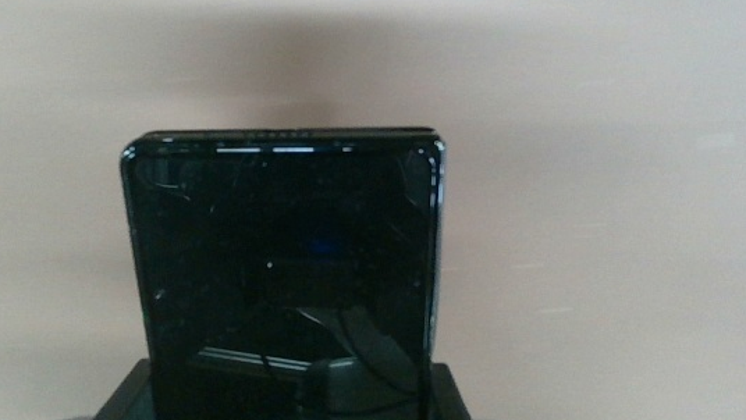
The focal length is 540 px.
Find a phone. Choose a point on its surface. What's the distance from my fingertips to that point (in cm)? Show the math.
Where the fingertips would meet: pixel (297, 383), depth ≈ 16.4 cm
Phone: pixel (284, 246), depth ≈ 12.5 cm
Ahead = object depth - fingertip depth = 12.5 - 16.4 = -3.9 cm
Right of the fingertips ≈ 0.0 cm
Down from the fingertips ≈ -4.6 cm
Total distance = sqrt(ahead^2 + right^2 + down^2) = sqrt((-3.9)^2 + 0.0^2 + (-4.6)^2) = 6.0 cm
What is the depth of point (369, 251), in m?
0.125
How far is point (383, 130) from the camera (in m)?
0.126
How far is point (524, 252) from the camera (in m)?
0.236
